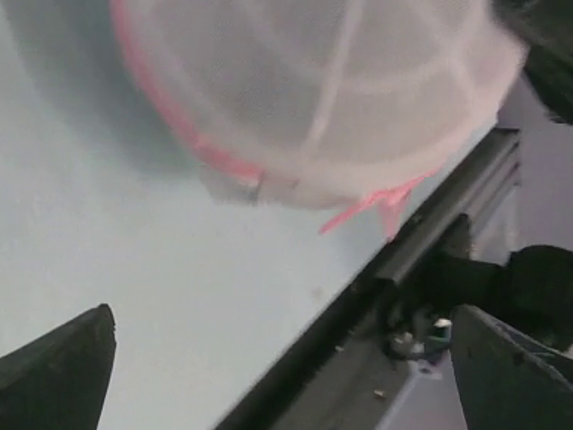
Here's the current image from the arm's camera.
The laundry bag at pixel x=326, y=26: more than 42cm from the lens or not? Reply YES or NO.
NO
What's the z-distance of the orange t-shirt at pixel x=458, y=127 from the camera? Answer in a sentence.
The camera can't see the orange t-shirt from here.
